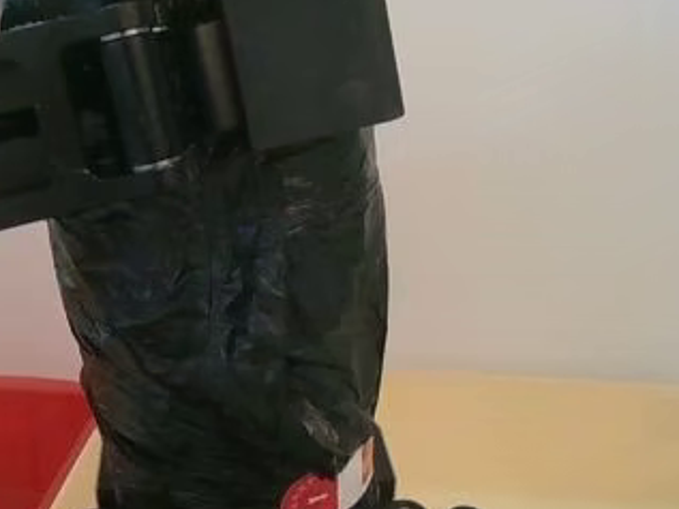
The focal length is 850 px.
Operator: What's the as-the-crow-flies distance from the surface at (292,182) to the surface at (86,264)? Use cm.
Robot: 2.8
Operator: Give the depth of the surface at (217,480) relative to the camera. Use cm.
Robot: 11.9
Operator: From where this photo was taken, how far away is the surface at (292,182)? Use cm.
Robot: 10.1
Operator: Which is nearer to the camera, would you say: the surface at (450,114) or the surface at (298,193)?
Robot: surface at (298,193)
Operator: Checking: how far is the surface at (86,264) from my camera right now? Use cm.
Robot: 10.4
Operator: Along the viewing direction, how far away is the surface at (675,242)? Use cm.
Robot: 49.4
